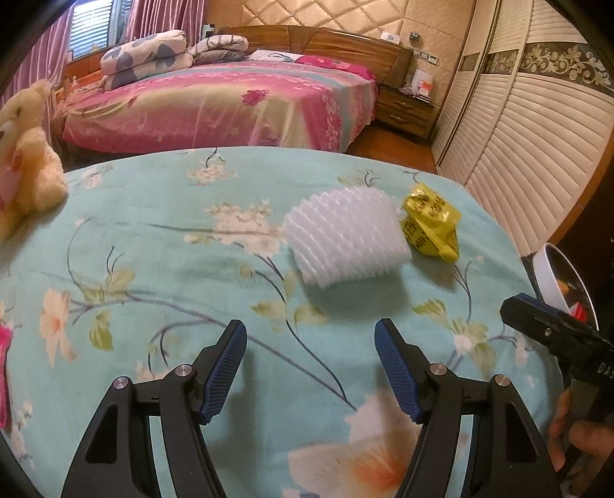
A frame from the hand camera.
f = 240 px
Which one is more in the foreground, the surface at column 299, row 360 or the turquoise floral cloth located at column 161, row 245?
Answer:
The surface at column 299, row 360 sits closer.
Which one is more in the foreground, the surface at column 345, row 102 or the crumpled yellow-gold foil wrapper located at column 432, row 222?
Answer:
The crumpled yellow-gold foil wrapper located at column 432, row 222 sits closer.
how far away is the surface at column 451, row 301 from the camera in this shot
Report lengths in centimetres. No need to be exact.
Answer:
Roughly 17cm.
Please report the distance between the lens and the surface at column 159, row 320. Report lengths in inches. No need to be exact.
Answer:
Close to 5in.
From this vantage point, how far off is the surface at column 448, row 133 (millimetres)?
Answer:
Somewhere near 1521mm.
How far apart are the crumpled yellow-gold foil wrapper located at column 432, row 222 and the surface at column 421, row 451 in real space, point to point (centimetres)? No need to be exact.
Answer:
Close to 17cm.
